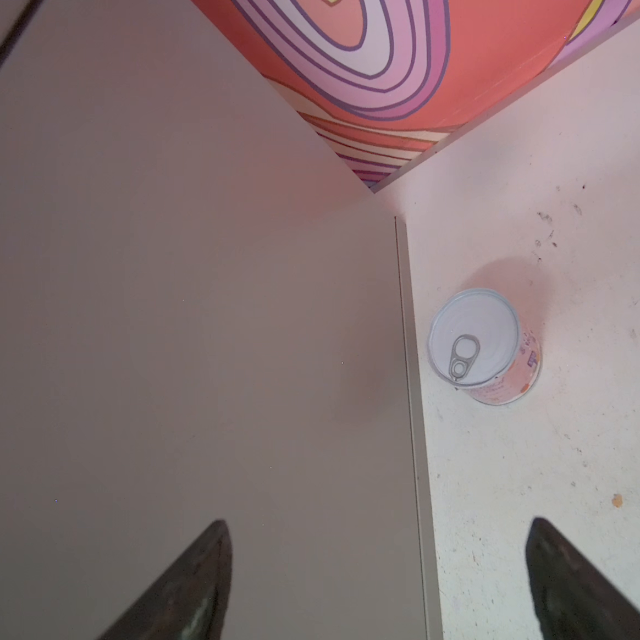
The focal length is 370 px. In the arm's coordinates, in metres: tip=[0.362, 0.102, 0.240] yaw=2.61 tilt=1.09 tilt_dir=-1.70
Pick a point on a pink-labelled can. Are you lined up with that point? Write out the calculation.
Pink-labelled can: at (483, 351)
Spot straight below the gripper: (567, 536)
Offset right in the picture ≈ -0.019 m
Offset up in the picture ≈ 0.114 m
Picture right, in the arm's axes = (cos(yaw), sin(yaw)) = (cos(2.61), sin(2.61)) = (-0.862, 0.507)
Picture up, in the arm's axes = (-sin(yaw), cos(yaw)) = (-0.507, -0.862)
Move = offset right × picture right + offset up × picture up = -0.019 × (-0.862, 0.507) + 0.114 × (-0.507, -0.862) = (-0.041, -0.108) m
Goal = tip + move = (0.362, 0.102) + (-0.041, -0.108) = (0.321, -0.006) m
Length of the move = √((-0.041)² + (-0.108)²) = 0.116 m
Lined up (within 0.02 m)? 0.116 ≥ 0.02, so no
